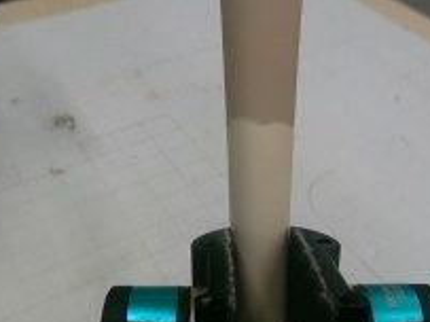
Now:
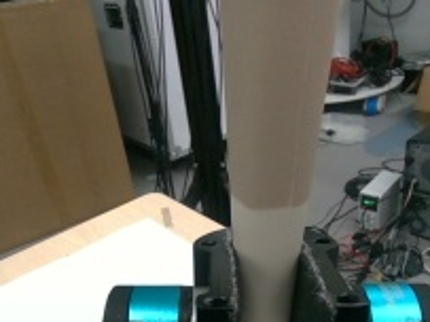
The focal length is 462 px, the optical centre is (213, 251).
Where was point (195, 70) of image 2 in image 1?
out of view
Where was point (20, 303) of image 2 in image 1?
[138, 23]
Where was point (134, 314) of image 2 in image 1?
on the gripper
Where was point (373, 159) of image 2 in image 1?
out of view
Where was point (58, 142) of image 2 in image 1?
out of view
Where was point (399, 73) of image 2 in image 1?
out of view
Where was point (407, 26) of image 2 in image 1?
out of view
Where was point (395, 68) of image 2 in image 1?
out of view
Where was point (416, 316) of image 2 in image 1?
on the gripper
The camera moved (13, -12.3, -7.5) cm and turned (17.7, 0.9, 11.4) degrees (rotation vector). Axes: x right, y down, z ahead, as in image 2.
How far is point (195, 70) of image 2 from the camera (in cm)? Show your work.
Same point in image 1: out of view, so can't triangulate
Depth by eye ≈ 140.9 cm
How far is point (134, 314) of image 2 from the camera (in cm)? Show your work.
Same point in image 1: it moves with the camera, so can't triangulate
Depth by eye ≈ 8.3 cm
